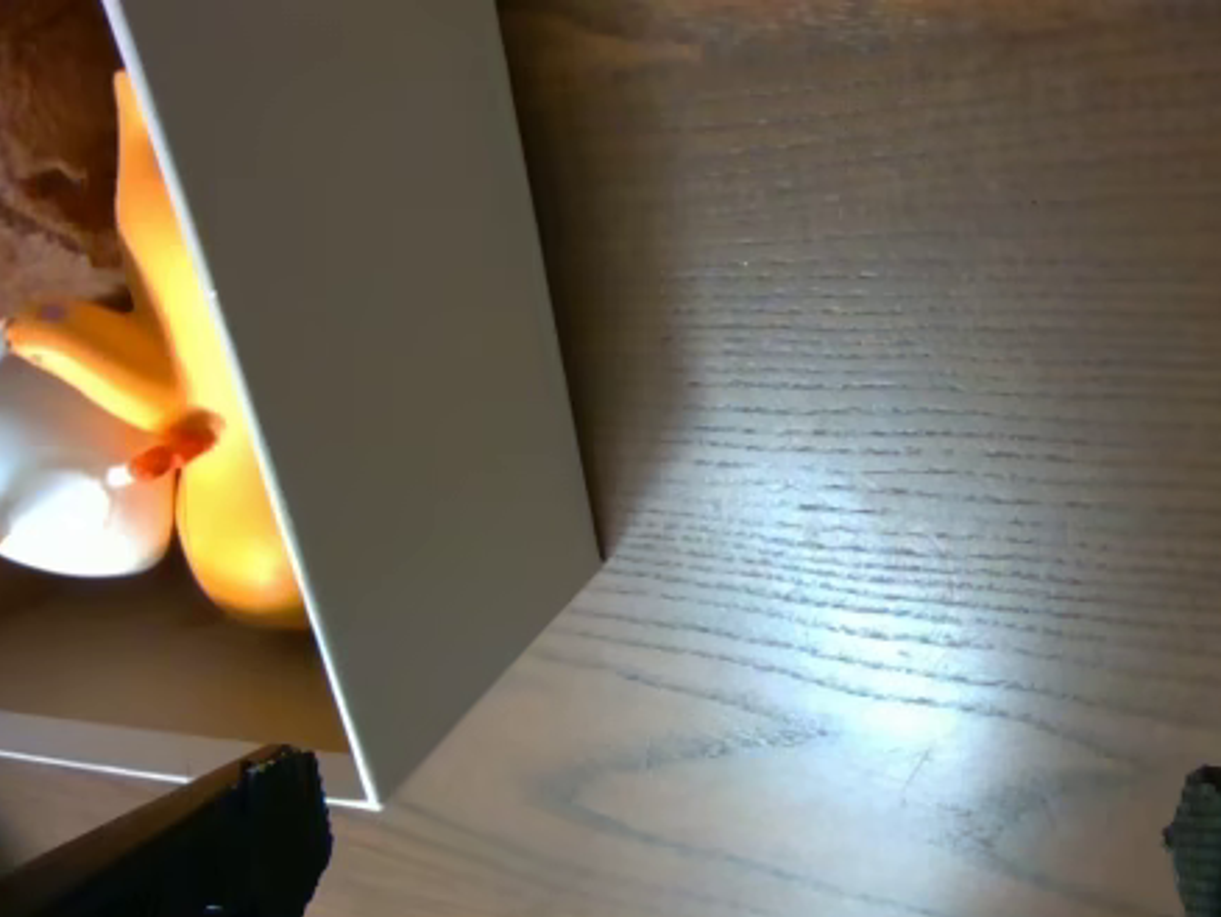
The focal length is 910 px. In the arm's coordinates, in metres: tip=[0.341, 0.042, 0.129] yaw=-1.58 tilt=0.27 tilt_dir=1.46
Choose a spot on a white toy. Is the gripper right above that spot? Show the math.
White toy: pixel (40, 483)
Where the gripper would land: (897, 423)
Offset right in the picture: about -0.177 m
Offset up in the picture: about -0.006 m
Picture right, in the arm's axes = (cos(yaw), sin(yaw)) = (cos(-1.58), sin(-1.58)) = (-0.009, -1.000)
Picture up, in the arm's axes = (-sin(yaw), cos(yaw)) = (1.000, -0.009)
Move = offset right * picture right + offset up * picture up = -0.177 * (-0.009, -1.000) + (-0.006) * (1.000, -0.009) = (-0.004, 0.177) m
Target = tip + move = (0.341, 0.042) + (-0.004, 0.177) = (0.337, 0.219) m
Distance to move = sqrt((-0.004)^2 + 0.177^2) = 0.177 m
Lined up (within 0.02 m)? 0.177 >= 0.02, so no
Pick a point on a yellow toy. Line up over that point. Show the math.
Yellow toy: pixel (90, 344)
Where the gripper would land: (897, 423)
Offset right in the picture: about -0.167 m
Offset up in the picture: about 0.022 m
Picture right, in the arm's axes = (cos(yaw), sin(yaw)) = (cos(-1.58), sin(-1.58)) = (-0.009, -1.000)
Picture up, in the arm's axes = (-sin(yaw), cos(yaw)) = (1.000, -0.009)
Move = offset right * picture right + offset up * picture up = -0.167 * (-0.009, -1.000) + 0.022 * (1.000, -0.009) = (0.024, 0.167) m
Target = tip + move = (0.341, 0.042) + (0.024, 0.167) = (0.365, 0.209) m
Distance to move = sqrt(0.024^2 + 0.167^2) = 0.169 m
Lined up before the move (within 0.02 m)? 0.169 >= 0.02, so no
